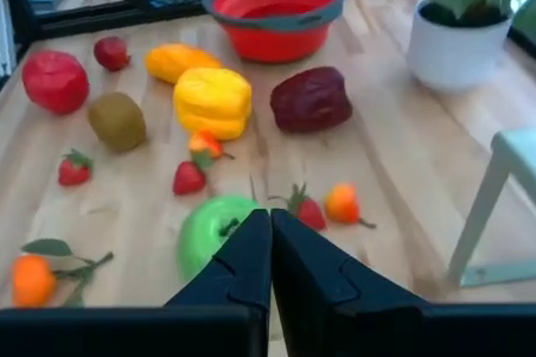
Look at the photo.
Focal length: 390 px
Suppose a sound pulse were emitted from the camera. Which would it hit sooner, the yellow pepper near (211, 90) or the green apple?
The green apple.
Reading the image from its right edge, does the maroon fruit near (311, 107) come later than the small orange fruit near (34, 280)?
No.
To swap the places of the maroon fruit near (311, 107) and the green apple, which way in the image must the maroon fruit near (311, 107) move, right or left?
Left.
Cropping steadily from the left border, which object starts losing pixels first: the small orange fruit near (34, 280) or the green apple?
The small orange fruit.
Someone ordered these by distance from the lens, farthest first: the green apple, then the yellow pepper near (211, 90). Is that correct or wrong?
Wrong.
